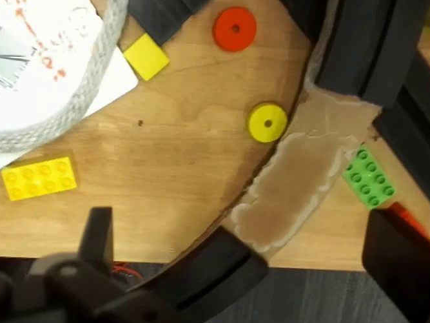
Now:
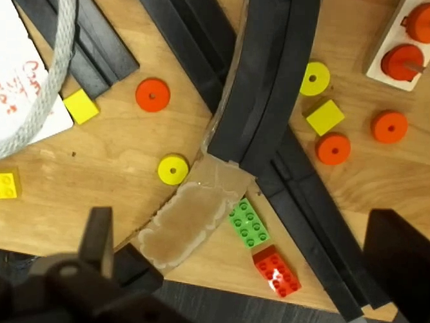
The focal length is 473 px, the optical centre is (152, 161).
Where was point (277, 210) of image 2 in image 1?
[401, 155]
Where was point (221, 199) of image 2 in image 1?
[335, 149]
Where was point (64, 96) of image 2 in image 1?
[123, 48]
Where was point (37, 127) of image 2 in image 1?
[95, 91]
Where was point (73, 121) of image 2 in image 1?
[137, 78]
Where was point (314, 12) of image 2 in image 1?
out of view
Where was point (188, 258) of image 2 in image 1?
[297, 234]
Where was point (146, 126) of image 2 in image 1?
[229, 72]
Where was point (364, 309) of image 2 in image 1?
out of view
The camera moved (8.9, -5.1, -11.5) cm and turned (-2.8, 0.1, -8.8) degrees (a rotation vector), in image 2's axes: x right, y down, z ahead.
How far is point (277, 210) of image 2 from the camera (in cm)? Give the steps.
Same point in image 1: (401, 155)
Lens distortion: small
Corrected for the turn = (401, 155) rotated by (2.8, -0.1, 8.8) degrees = (400, 170)
Disparity in x = 400 - 277 = 123 px
Pixels from centre = 400 - 152 = 248 px
Depth = (focal length * move right - pixels from centre * move ahead) / disparity = (473 * 8.9 - 248 * (-11.5)) / 123 = (4209.7 - (-2852)) / 123 = 7061.7 / 123 = 57.4 cm
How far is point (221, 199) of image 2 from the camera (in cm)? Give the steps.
Same point in image 1: (335, 149)
Lens distortion: small
Corrected for the turn = (335, 149) rotated by (2.8, -0.1, 8.8) degrees = (336, 154)
Disparity in x = 336 - 221 = 115 px
Pixels from centre = 336 - 152 = 184 px
Depth = (focal length * move right - pixels from centre * move ahead) / disparity = (473 * 8.9 - 184 * (-11.5)) / 115 = (4209.7 - (-2116)) / 115 = 6325.7 / 115 = 55.0 cm
